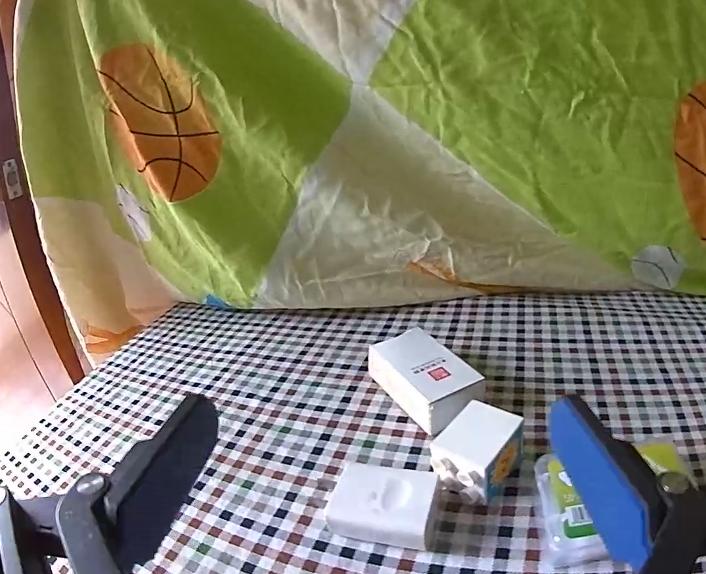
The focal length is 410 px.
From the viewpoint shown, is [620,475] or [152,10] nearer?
[620,475]

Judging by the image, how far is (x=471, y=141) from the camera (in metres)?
0.28

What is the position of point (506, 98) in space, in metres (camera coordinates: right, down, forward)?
(0.107, -0.134, 0.248)

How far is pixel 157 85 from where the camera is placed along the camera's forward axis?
30.4 cm

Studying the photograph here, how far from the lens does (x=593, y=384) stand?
0.750ft

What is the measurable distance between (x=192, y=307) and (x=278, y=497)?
0.29m

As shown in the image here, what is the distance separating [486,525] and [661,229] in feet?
0.86

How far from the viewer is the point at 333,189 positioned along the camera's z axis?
0.32 m

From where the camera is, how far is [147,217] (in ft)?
1.21

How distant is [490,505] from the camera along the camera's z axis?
0.549 feet

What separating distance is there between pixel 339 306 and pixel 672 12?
1.248ft

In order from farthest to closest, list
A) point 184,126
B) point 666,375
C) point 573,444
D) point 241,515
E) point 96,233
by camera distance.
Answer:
point 96,233, point 184,126, point 666,375, point 241,515, point 573,444

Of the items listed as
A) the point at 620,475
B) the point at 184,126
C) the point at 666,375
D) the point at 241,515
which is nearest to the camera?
the point at 620,475

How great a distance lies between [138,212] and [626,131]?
447mm

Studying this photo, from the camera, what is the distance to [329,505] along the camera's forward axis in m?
0.16

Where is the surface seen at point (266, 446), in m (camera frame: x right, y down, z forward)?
(-0.055, 0.098, 0.231)

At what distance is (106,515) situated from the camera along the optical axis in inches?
2.35

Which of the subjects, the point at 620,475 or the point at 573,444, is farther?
the point at 573,444

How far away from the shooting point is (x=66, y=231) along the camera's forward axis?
398mm

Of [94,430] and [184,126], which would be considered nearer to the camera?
[94,430]

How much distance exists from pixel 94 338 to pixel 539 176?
521mm

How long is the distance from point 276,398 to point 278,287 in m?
0.12

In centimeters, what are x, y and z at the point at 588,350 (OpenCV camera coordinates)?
(17.5, 4.8, 26.0)
